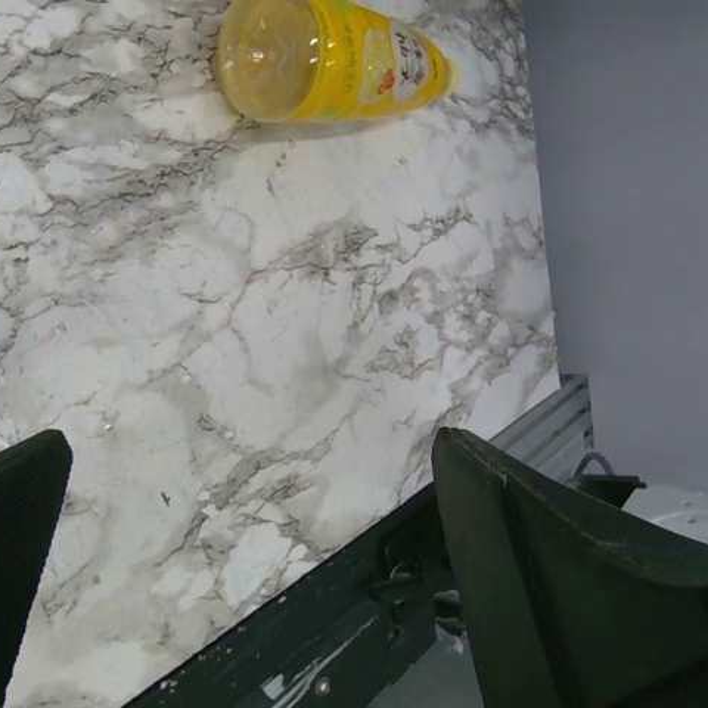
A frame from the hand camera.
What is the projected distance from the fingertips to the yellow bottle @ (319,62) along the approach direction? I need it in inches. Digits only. 9.4
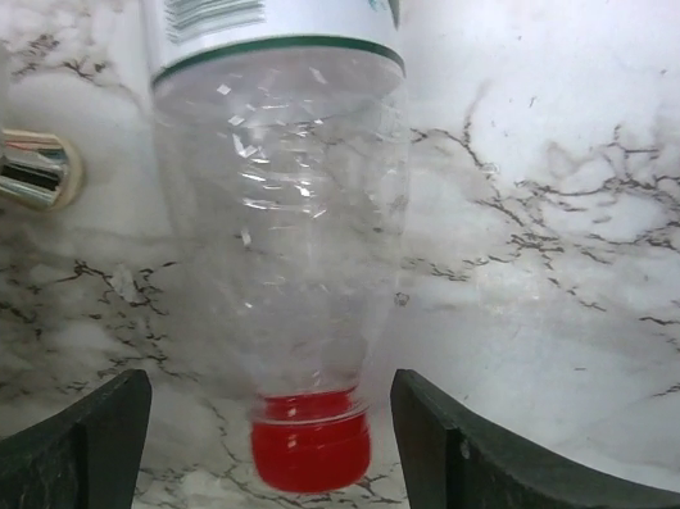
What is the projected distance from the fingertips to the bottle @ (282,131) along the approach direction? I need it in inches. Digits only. 1.6
